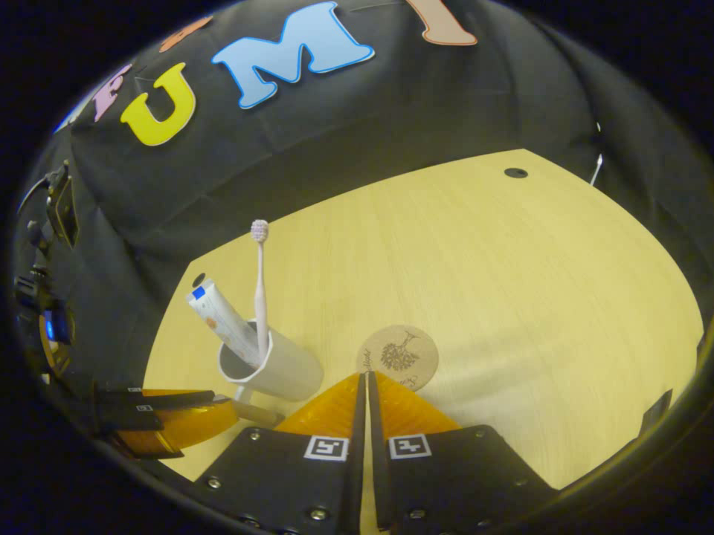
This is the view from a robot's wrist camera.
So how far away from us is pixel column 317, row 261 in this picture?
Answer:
0.423 m.
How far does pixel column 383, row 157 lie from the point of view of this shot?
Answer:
0.552 m.
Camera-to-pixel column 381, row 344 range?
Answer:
0.262 m.
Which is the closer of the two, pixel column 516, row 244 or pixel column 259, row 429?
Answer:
Pixel column 259, row 429.
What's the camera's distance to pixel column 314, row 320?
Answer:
0.322 m.
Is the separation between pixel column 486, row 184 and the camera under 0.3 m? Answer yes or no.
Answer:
No.
